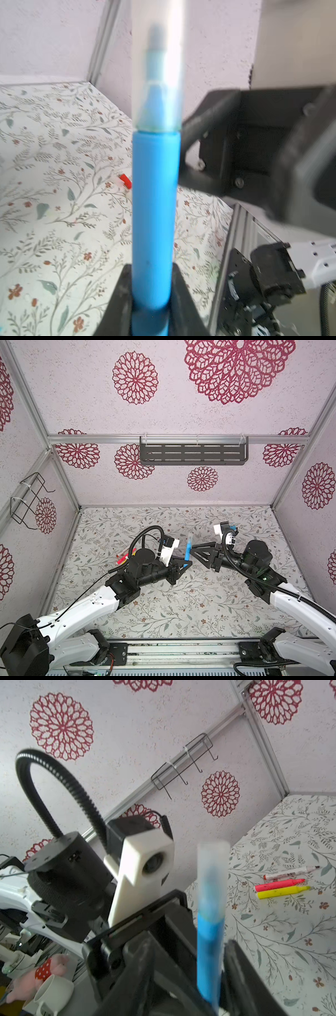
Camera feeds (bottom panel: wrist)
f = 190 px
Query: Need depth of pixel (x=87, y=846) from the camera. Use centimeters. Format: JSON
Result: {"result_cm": 21.4}
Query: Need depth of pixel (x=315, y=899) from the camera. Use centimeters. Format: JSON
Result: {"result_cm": 36.7}
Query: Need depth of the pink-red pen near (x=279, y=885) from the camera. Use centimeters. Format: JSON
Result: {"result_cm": 43.7}
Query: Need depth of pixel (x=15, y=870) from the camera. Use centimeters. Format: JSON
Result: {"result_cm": 40.1}
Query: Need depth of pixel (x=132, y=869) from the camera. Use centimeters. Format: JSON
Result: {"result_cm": 12.9}
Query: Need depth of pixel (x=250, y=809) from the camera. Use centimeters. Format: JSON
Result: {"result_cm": 77.6}
